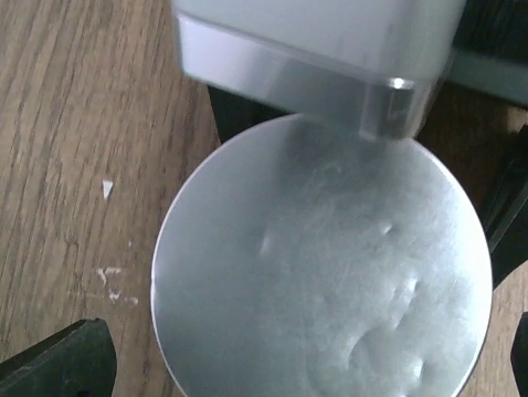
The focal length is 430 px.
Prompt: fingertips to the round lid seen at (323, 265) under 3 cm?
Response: yep

